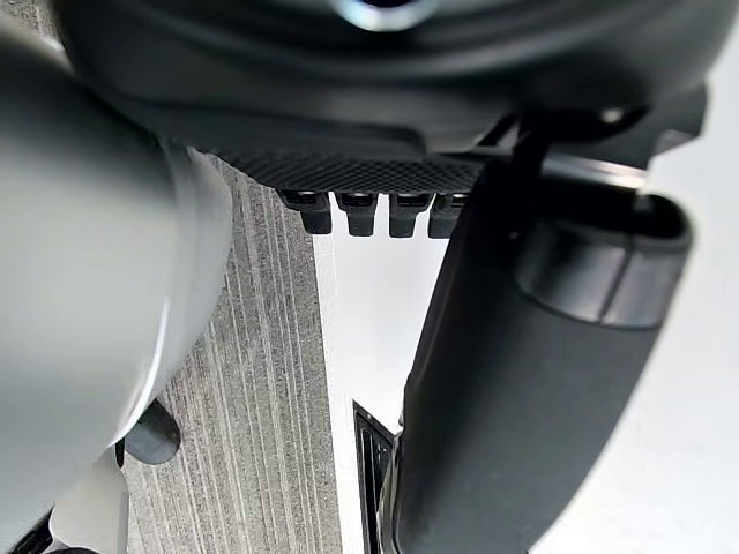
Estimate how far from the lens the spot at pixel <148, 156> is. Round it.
7 cm.
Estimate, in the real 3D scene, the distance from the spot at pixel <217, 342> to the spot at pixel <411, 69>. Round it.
61 cm.
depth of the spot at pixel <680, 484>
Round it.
18 cm.
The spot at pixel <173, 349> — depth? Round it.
9 cm.
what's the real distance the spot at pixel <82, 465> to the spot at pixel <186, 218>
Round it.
6 cm.
